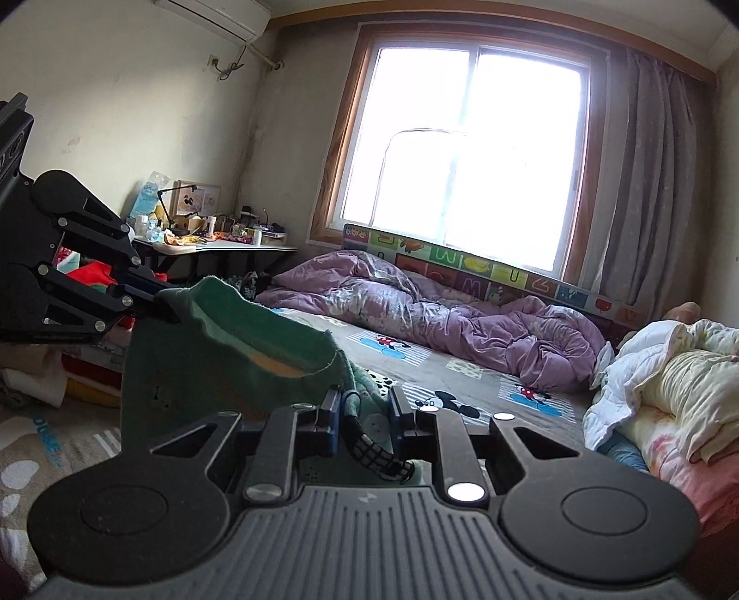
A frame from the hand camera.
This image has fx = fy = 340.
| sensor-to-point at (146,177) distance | 1.62 m |
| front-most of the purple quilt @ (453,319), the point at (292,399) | The point at (292,399) |
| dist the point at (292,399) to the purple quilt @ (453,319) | 1.38 m |
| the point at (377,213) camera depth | 1.96 m |
